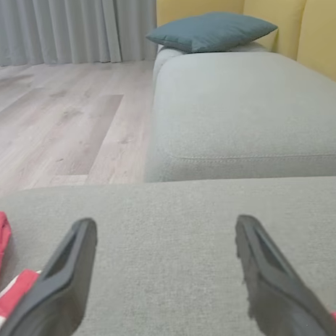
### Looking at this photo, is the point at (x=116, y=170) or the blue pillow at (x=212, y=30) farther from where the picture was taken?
The blue pillow at (x=212, y=30).

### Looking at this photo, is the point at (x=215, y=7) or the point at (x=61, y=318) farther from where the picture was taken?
The point at (x=215, y=7).

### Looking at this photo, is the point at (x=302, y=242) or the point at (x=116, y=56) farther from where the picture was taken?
The point at (x=116, y=56).

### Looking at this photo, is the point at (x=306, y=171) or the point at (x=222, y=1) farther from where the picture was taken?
The point at (x=222, y=1).

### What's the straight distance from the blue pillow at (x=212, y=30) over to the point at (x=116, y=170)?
Around 0.82 metres.

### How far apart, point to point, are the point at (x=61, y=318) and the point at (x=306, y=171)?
Around 0.63 metres.

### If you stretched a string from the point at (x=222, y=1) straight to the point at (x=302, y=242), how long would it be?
Around 2.72 metres.

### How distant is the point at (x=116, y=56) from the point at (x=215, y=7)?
Around 1.32 metres.

